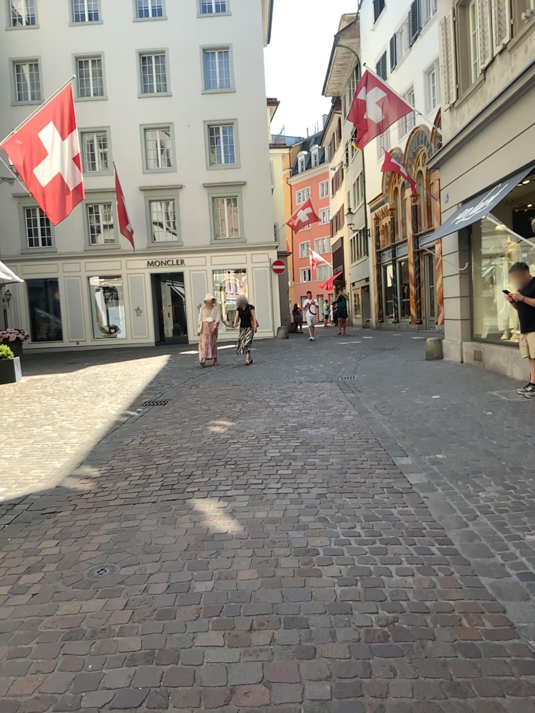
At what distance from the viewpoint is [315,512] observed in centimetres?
368

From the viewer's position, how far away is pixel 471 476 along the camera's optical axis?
4.28m

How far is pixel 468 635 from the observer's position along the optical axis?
232cm

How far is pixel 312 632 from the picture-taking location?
7.68ft

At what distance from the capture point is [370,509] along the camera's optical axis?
12.2 feet

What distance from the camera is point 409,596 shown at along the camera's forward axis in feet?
8.58

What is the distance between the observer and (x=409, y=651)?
7.27ft

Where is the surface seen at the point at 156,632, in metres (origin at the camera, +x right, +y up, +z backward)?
(-0.45, -1.12, -2.39)

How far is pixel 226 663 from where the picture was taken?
216 centimetres

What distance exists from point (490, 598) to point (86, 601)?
5.89 feet

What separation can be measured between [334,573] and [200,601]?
2.14 feet

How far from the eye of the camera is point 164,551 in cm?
318

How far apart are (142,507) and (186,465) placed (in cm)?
96

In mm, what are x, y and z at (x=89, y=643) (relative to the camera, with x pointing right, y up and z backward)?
(-709, -1143, -2352)

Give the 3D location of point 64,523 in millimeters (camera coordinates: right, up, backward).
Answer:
(-1282, -1062, -3730)
